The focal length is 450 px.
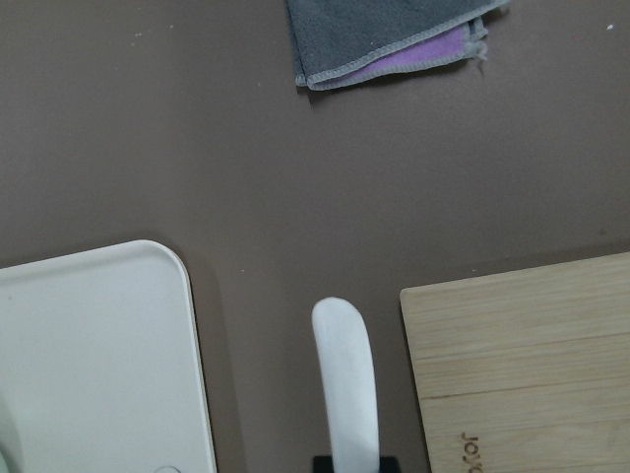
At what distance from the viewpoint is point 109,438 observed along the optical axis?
327 millimetres

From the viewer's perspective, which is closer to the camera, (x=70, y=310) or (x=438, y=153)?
(x=438, y=153)

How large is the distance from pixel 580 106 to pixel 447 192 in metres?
0.092

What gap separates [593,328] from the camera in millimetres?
248

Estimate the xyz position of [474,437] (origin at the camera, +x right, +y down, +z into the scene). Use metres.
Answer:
(0.090, 0.115, 0.258)

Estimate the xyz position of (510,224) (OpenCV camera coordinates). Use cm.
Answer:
(11.8, -0.7, 27.7)

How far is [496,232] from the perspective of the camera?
0.914 ft

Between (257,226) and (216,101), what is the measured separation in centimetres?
9.5

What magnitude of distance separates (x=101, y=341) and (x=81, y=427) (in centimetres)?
6.5

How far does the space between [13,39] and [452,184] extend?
1.198ft

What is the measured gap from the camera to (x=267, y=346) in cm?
30.6

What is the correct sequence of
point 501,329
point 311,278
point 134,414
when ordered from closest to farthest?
point 501,329
point 311,278
point 134,414

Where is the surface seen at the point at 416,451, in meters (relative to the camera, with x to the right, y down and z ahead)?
(0.062, 0.133, 0.280)

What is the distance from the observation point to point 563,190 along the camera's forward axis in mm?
272

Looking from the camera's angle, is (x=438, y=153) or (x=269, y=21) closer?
(x=438, y=153)

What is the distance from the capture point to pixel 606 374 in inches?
9.66

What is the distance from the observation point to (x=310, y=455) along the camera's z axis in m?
0.295

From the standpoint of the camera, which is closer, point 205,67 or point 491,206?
point 491,206

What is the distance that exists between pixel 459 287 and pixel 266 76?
0.191 metres

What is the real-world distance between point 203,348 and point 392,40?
24.0 cm

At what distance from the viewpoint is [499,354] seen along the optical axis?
258 millimetres

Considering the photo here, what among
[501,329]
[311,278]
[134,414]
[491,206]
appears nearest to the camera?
[501,329]

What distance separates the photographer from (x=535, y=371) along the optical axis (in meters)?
0.254
